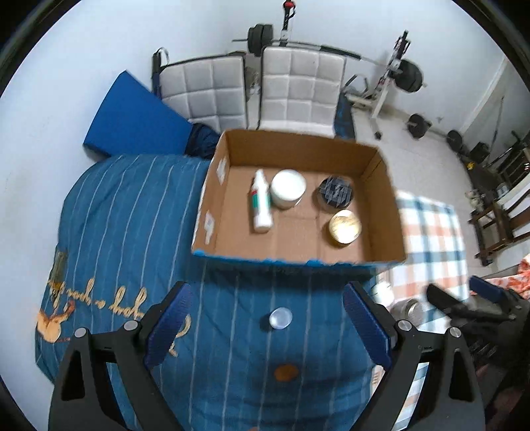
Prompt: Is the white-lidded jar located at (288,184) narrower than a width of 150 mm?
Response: yes

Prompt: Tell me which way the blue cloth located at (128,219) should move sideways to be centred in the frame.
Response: right

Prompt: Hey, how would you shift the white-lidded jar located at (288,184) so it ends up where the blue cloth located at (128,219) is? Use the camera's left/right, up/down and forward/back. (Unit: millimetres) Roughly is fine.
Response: left 375, down 69, back 7

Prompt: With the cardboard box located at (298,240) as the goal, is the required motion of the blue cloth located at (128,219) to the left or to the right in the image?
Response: right

